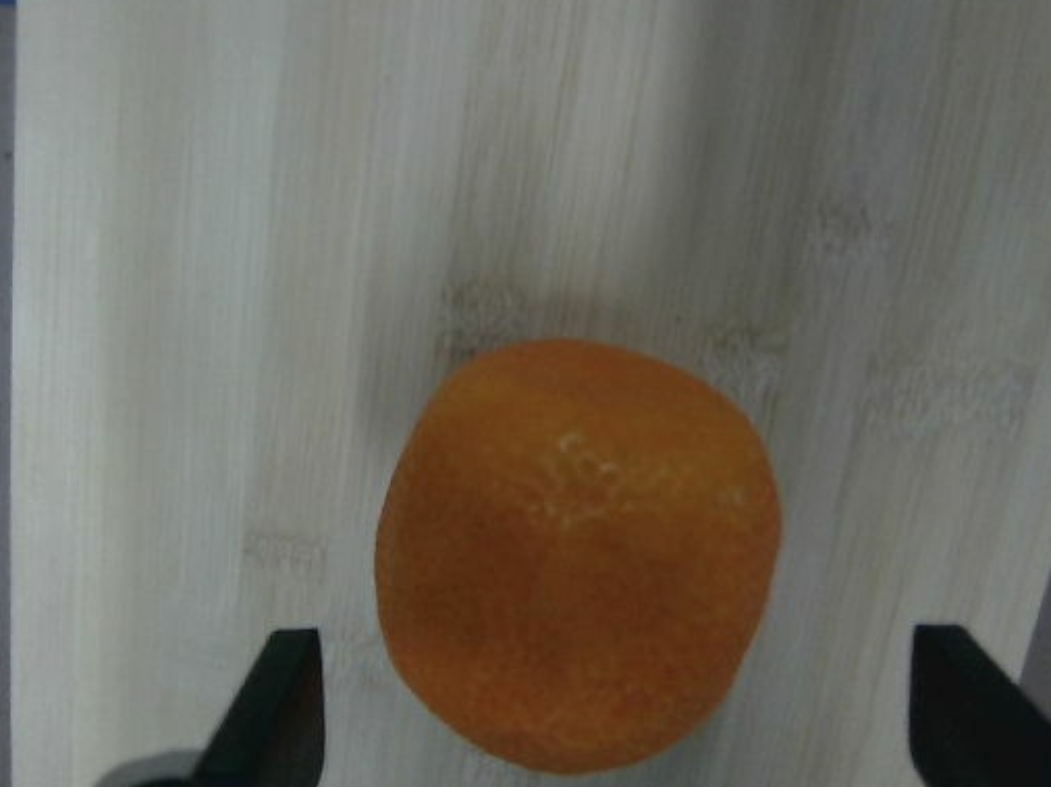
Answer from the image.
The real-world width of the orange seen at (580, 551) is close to 0.06 metres.
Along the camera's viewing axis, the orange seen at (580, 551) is 0.14 metres out.
